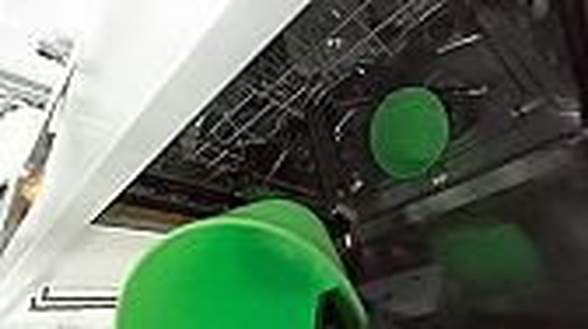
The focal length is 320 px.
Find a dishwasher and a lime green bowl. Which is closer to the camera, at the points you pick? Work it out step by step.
Dishwasher: at (509, 82), depth ≈ 62.6 cm
Lime green bowl: at (407, 131), depth ≈ 74.8 cm
Comparison: 62.6 < 74.8
Closer to the camera: dishwasher
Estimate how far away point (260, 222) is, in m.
0.10
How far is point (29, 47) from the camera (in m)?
0.88
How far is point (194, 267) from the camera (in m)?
0.13
